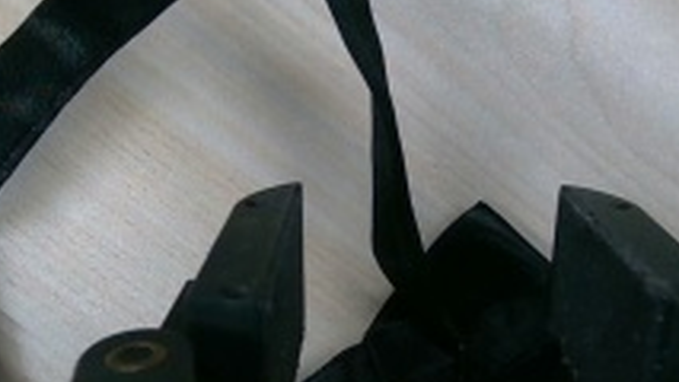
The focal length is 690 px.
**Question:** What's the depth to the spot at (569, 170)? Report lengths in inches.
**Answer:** around 5.3 inches

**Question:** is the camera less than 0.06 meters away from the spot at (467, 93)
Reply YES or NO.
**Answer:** NO

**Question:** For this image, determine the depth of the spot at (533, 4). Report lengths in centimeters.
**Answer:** around 13.6 centimeters

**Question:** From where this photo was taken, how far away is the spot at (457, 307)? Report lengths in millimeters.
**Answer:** around 129 millimeters

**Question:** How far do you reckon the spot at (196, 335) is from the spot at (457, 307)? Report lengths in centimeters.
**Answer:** around 6.9 centimeters

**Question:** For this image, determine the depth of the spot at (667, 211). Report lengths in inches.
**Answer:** around 5.3 inches

